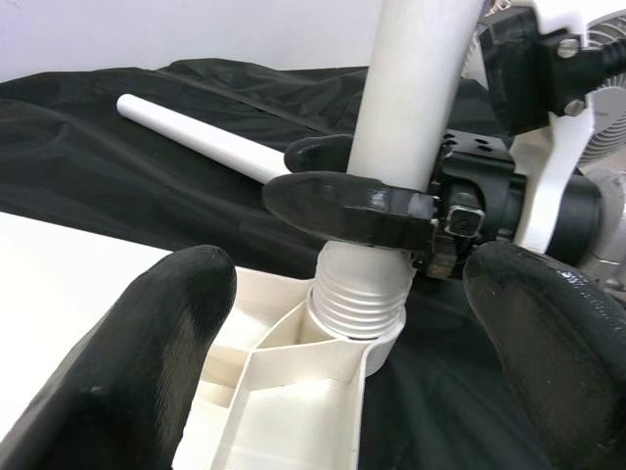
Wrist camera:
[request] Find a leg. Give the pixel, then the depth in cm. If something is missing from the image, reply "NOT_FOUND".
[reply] column 356, row 299, 20 cm
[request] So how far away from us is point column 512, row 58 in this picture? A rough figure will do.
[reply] Its depth is about 13 cm.
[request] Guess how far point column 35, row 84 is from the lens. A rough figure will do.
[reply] Close to 47 cm.
